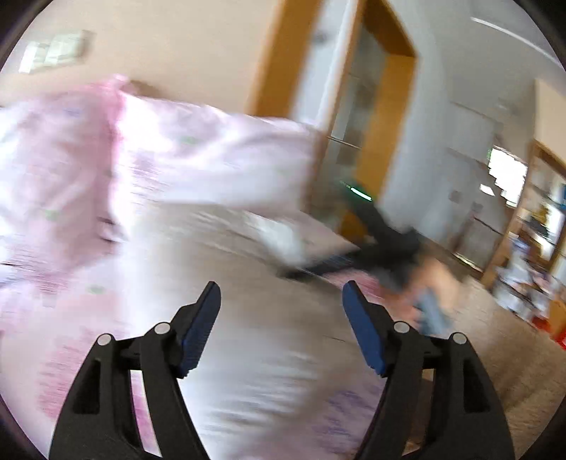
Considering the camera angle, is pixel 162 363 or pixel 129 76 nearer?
pixel 162 363

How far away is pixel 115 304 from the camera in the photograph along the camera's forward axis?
268mm

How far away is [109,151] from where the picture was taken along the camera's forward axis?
0.319m

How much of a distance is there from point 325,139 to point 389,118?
98.9cm

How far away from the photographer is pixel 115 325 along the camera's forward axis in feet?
0.774

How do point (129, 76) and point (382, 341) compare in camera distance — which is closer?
point (382, 341)

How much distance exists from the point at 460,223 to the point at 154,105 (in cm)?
447.0

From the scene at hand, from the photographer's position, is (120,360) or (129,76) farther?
(129,76)

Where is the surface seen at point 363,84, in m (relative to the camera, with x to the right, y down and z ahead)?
(0.652, -1.168, 1.359)

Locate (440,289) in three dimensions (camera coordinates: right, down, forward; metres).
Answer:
(0.174, 0.065, 0.187)

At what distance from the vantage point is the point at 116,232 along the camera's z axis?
1.177ft

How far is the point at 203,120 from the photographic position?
0.369m

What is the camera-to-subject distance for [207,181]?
16.30 inches

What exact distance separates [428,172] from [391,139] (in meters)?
1.821

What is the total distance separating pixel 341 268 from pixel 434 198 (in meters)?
3.923

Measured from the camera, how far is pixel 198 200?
41.2 cm

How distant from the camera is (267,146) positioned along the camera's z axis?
18.48 inches
